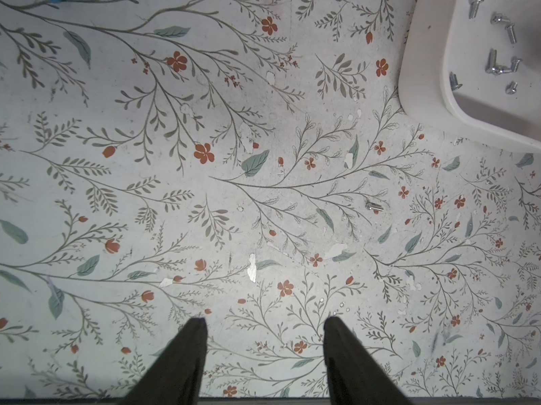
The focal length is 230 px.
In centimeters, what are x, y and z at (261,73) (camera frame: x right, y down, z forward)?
(-0.9, -11.3, 21.3)

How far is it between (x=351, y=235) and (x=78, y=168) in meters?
0.273

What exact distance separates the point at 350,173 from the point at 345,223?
0.175ft

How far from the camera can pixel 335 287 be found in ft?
0.893

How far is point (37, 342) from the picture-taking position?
204 mm

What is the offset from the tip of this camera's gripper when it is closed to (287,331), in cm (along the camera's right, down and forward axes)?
(2.0, 9.1, 17.1)

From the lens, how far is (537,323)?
1.233ft

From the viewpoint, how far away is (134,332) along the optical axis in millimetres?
223

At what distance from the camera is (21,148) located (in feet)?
0.584

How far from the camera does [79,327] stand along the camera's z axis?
8.28 inches

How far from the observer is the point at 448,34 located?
0.186 meters

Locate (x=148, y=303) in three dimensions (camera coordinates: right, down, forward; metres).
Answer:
(-0.119, 0.092, 0.222)

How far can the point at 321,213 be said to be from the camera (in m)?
0.252

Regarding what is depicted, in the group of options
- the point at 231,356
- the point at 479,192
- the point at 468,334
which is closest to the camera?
the point at 231,356

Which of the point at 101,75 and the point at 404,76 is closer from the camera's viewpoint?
the point at 101,75

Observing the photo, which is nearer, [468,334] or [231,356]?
[231,356]

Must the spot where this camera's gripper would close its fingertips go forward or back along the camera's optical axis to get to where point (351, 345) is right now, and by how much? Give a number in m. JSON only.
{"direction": "back", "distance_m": 0.023}

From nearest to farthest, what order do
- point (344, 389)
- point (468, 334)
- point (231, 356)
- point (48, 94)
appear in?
1. point (344, 389)
2. point (48, 94)
3. point (231, 356)
4. point (468, 334)

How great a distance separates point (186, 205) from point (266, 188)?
7.9 centimetres

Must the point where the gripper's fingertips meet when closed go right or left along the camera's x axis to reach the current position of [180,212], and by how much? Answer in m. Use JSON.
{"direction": "left", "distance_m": 0.085}

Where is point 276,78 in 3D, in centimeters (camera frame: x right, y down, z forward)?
(0.5, -11.1, 21.7)

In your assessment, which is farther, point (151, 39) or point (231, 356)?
point (231, 356)

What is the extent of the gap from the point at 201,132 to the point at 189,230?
8.7 centimetres

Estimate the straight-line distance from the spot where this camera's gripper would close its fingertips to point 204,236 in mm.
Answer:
147

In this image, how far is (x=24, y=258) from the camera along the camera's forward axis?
0.626 feet

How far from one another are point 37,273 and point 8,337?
61 mm

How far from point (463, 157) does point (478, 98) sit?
0.211 feet
